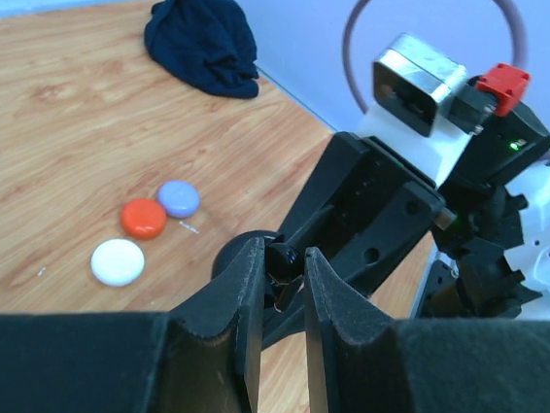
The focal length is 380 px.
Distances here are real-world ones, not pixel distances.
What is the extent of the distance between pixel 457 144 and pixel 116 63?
0.543 meters

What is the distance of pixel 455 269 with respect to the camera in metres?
0.601

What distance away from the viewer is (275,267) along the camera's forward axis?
0.469 feet

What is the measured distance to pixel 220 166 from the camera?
1.776 feet

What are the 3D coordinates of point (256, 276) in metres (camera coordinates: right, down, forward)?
(-0.005, 0.020, 0.107)

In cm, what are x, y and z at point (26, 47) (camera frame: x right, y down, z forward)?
(-34.1, -21.9, 52.4)

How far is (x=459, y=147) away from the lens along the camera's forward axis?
8.02 inches

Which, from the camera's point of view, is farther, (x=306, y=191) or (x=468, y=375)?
(x=306, y=191)

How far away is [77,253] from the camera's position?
0.384m

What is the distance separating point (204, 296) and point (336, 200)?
14.7 cm

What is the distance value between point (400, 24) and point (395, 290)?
454 mm

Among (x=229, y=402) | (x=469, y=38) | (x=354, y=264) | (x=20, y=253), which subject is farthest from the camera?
(x=469, y=38)

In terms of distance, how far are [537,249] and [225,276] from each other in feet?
1.346

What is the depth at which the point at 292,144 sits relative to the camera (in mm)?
645

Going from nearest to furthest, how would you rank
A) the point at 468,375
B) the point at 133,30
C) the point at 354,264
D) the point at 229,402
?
1. the point at 468,375
2. the point at 229,402
3. the point at 354,264
4. the point at 133,30

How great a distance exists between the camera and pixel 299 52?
0.773 m

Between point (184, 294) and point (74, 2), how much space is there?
550mm

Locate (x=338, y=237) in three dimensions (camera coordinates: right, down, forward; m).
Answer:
(0.041, 0.020, 0.241)

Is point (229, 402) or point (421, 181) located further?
point (421, 181)

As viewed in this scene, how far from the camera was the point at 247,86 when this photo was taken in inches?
25.96

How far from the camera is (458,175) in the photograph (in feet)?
0.860

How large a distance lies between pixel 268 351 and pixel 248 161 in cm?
28.0

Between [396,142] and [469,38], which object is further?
[469,38]
